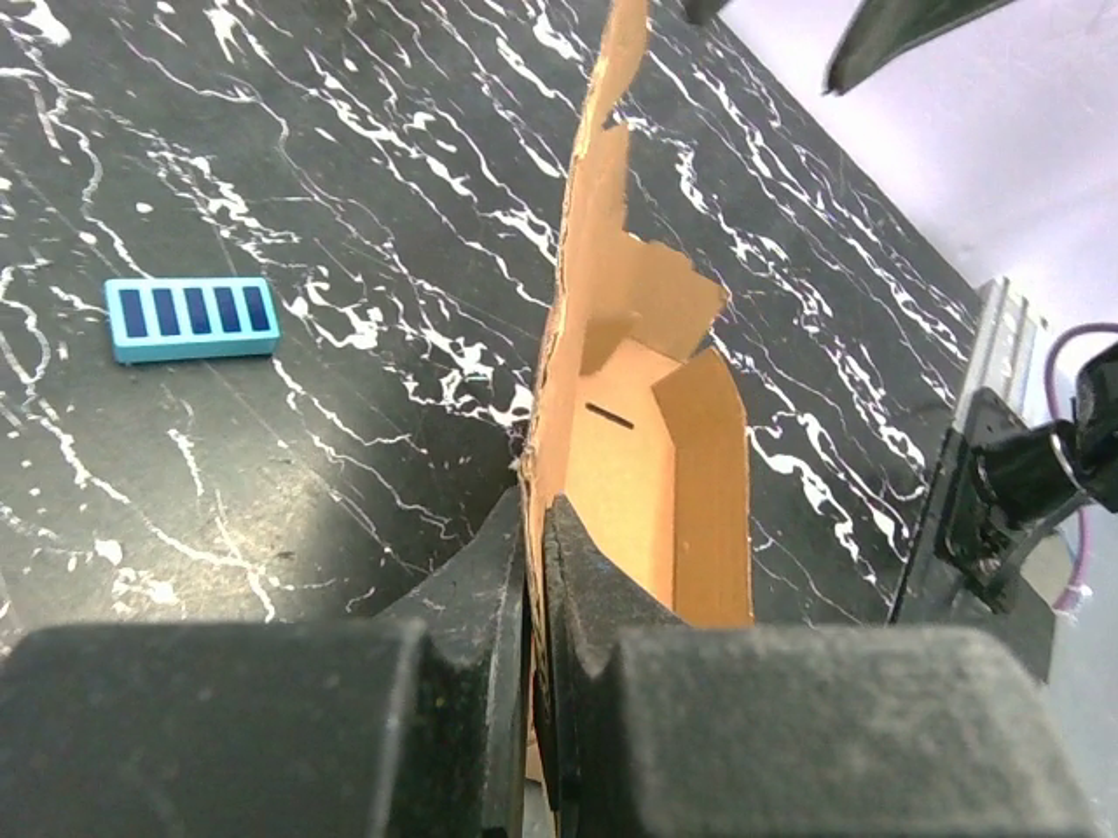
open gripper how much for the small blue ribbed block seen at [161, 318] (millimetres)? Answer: About 31 millimetres
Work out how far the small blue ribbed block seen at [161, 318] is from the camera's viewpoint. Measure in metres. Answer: About 0.255 metres
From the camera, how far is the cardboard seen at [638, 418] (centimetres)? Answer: About 36.4 centimetres
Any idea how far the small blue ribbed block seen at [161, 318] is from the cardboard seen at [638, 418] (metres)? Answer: About 0.225 metres
